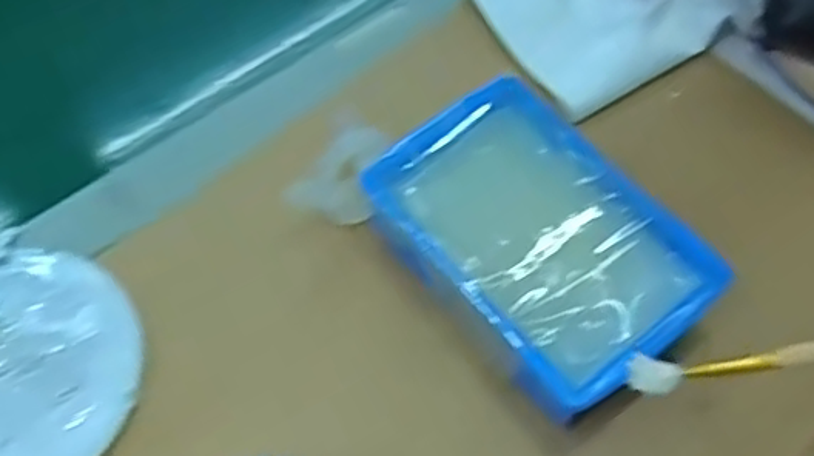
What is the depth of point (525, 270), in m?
0.372
